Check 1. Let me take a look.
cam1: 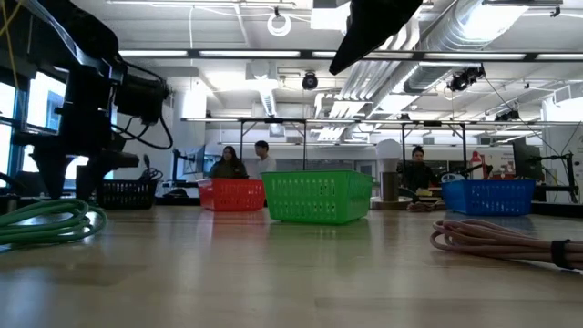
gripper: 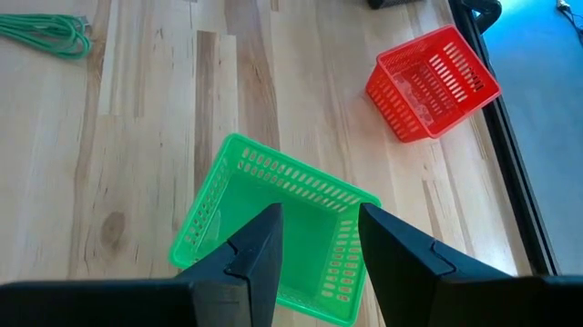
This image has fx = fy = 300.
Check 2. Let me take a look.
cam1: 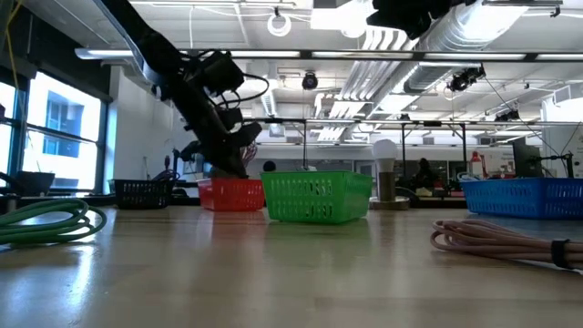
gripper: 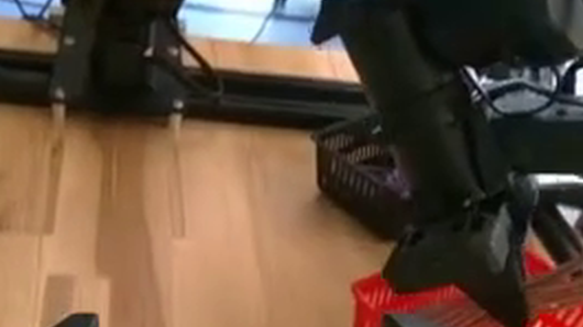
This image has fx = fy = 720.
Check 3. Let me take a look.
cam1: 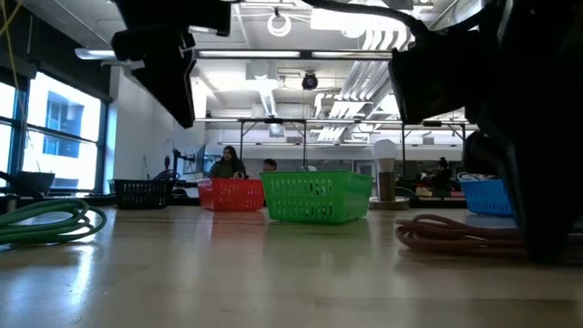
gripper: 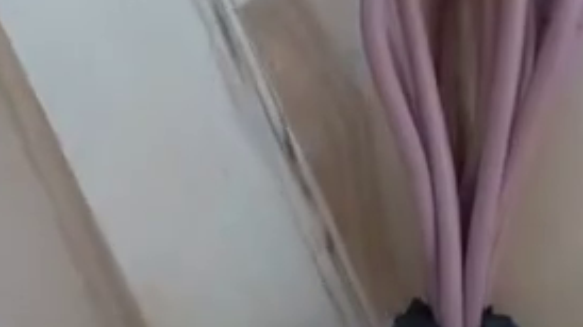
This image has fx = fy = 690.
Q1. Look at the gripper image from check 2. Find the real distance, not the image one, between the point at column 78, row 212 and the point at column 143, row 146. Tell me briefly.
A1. 11.0 centimetres

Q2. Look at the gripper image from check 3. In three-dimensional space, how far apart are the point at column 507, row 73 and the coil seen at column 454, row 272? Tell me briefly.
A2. That's roughly 2.6 centimetres.

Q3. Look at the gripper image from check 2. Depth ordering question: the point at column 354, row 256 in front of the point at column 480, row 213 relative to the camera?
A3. No

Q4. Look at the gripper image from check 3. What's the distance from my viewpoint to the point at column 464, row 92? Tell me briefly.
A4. Estimated at 8.8 centimetres.

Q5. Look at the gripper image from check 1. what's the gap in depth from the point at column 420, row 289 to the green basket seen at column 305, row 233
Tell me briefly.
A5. Approximately 23.2 centimetres.

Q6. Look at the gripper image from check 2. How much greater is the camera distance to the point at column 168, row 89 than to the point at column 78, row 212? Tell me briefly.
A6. Estimated 14.1 centimetres.

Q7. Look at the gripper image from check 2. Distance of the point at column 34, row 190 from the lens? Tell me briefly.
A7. Its depth is about 54.0 centimetres.

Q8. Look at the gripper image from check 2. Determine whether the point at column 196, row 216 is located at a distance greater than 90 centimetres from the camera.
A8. No

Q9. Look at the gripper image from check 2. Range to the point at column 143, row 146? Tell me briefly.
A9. The camera is 62.4 centimetres from the point at column 143, row 146.

